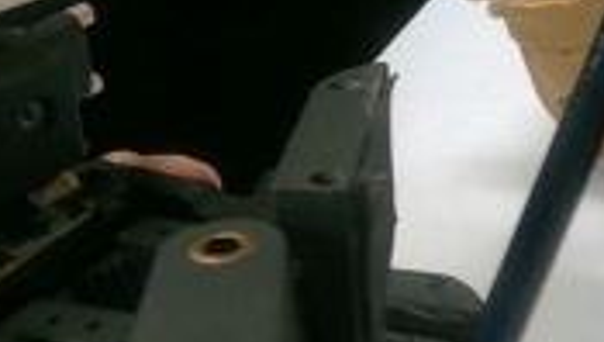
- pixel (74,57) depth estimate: 7.1 in.
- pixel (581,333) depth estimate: 8.8 in.
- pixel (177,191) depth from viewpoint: 7.1 in.
